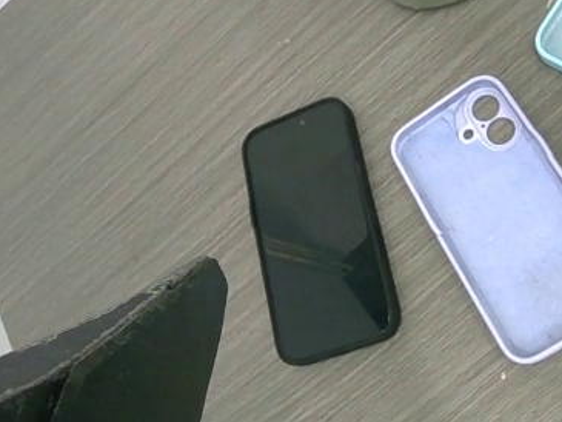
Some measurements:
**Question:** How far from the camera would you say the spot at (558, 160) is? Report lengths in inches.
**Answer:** 13.2

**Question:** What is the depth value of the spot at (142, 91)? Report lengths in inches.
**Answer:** 19.9

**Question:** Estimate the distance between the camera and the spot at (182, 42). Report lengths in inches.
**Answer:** 19.6

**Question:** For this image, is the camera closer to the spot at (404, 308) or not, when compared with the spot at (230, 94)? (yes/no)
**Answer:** Yes.

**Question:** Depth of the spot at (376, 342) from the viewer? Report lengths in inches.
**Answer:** 14.3

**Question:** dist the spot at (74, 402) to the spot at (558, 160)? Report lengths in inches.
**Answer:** 12.0

